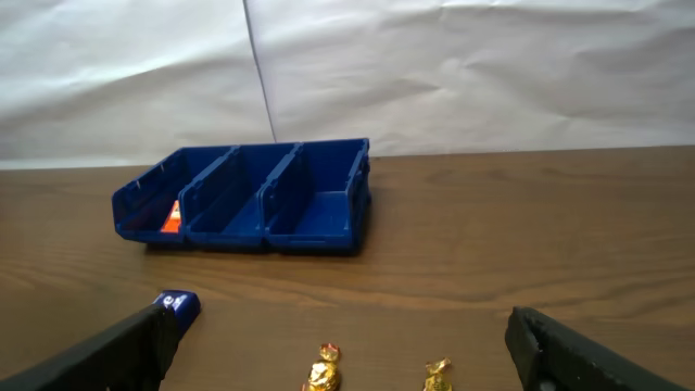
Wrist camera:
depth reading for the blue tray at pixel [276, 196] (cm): 40.2
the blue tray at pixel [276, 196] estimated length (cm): 30.7
